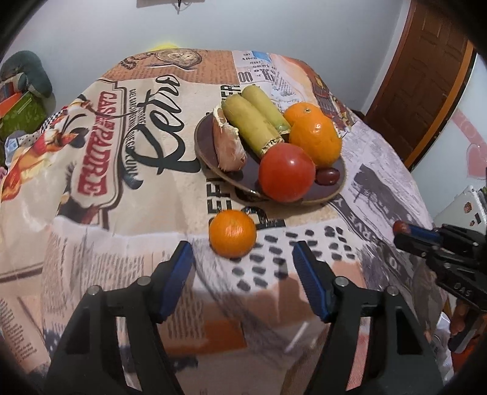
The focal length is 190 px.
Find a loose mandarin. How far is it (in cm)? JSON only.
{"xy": [232, 233], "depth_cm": 13.2}
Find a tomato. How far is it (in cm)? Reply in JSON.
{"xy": [286, 171], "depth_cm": 13.6}
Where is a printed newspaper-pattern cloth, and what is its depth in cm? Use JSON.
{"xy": [121, 151], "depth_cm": 18.7}
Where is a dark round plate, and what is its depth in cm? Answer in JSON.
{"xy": [204, 145], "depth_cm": 19.2}
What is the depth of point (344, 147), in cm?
27.7
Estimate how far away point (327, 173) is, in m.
0.196
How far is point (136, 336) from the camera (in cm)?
4.1
